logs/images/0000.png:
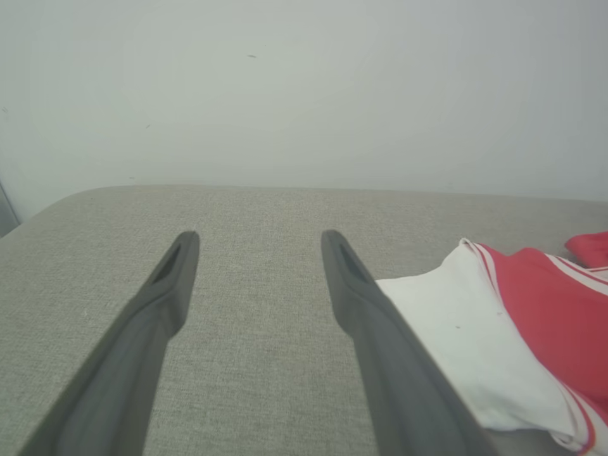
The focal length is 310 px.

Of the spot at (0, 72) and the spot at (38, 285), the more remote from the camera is the spot at (0, 72).
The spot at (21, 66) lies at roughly 49 cm from the camera.
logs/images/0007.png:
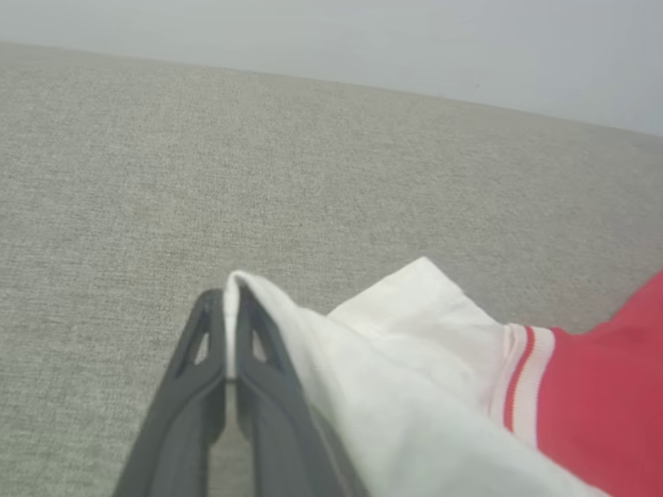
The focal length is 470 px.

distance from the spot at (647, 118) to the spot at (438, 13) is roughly 35 cm
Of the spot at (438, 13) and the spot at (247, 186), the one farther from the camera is the spot at (438, 13).
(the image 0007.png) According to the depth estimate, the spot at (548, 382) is 18 cm from the camera.
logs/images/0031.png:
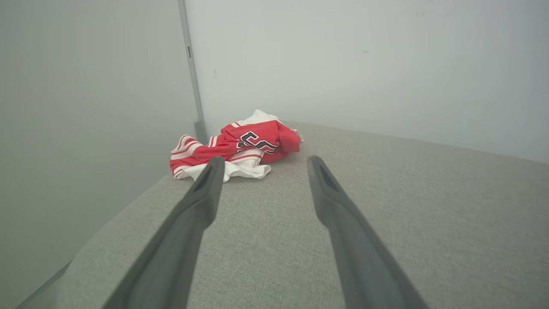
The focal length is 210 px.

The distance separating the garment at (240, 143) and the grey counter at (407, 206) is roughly 25 cm.
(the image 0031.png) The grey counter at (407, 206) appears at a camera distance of 27 cm.
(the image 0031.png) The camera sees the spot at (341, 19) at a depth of 55 cm.
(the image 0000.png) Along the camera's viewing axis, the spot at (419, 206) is 40 cm out.
